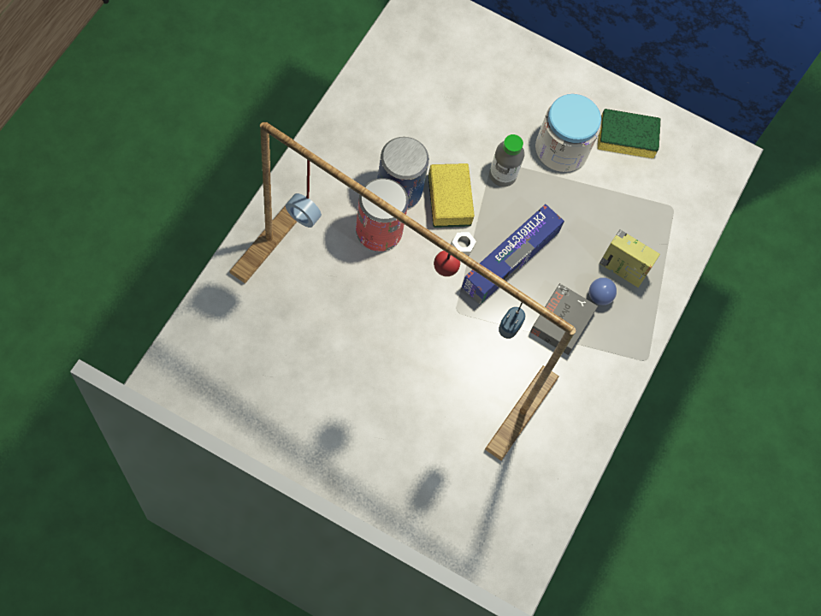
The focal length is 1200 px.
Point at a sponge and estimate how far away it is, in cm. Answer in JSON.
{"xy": [451, 195], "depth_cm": 188.0}
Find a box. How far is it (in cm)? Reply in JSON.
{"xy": [629, 258], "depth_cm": 183.3}
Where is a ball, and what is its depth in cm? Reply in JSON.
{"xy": [602, 291], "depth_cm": 183.5}
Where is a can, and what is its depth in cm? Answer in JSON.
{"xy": [378, 222], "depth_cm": 177.6}
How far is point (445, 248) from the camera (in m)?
1.495
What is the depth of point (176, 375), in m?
1.767
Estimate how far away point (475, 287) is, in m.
1.822
